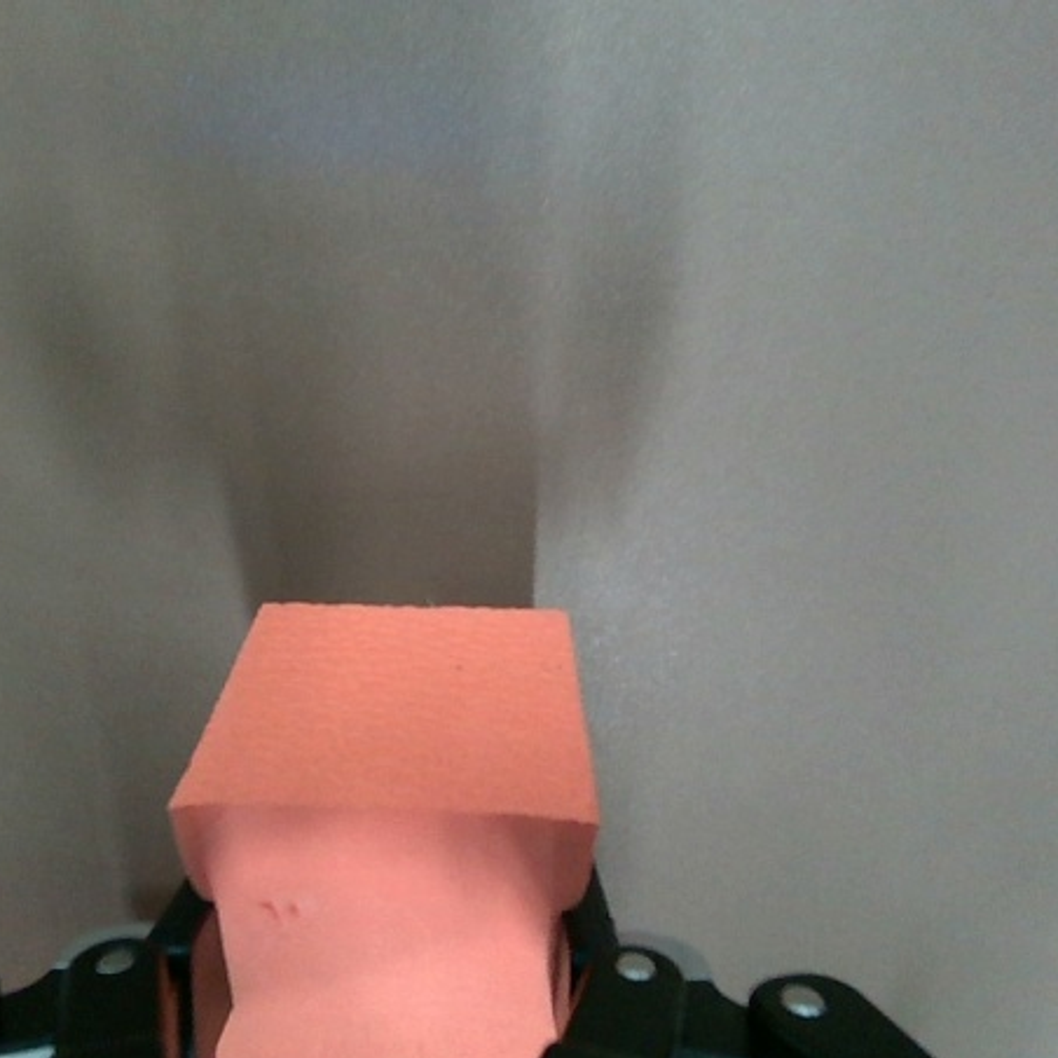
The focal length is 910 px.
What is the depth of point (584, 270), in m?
0.186
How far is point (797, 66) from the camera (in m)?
0.171
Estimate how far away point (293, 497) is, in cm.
20.6
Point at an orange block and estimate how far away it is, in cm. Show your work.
Position in the image: (385, 808)
Edge pixels: (180, 848), (589, 857)
Apparent span = sqrt((589 - 180)**2 + (857 - 848)**2) = 409 px
Physical span ~ 5.8 cm
Depth = focal length * physical span / apparent span = 910 * 5.8 / 409 = 12.9 cm
